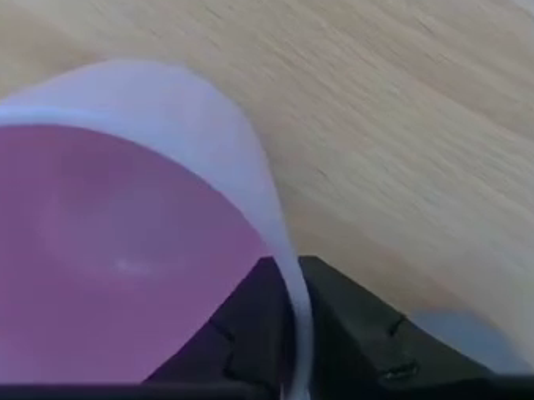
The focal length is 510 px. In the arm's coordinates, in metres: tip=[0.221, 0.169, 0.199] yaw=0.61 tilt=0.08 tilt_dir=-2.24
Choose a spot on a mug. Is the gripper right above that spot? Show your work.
Mug: at (46, 263)
Going straight down, the gripper lands at: (282, 167)
Offset right in the picture ≈ -0.067 m
Offset up in the picture ≈ -0.017 m
Picture right, in the arm's axes = (cos(yaw), sin(yaw)) = (cos(0.61), sin(0.61)) = (0.820, 0.573)
Picture up, in the arm's axes = (-sin(yaw), cos(yaw)) = (-0.573, 0.820)
Move = offset right × picture right + offset up × picture up = -0.067 × (0.820, 0.573) + (-0.017) × (-0.573, 0.820) = (-0.045, -0.052) m
New position = tip + move = (0.221, 0.169) + (-0.045, -0.052) = (0.176, 0.117) m
Length of the move = √((-0.045)² + (-0.052)²) = 0.069 m
Lined up (within 0.02 m)? 0.069 ≥ 0.02, so no
